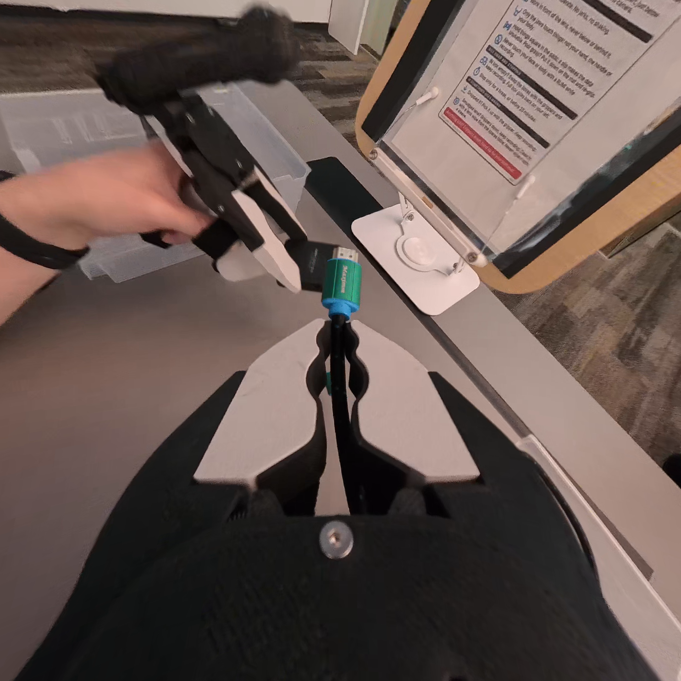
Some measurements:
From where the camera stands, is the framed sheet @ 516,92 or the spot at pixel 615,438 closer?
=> the framed sheet @ 516,92
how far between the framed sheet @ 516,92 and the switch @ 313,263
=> about 26.8 cm
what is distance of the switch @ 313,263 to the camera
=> about 27.5 cm
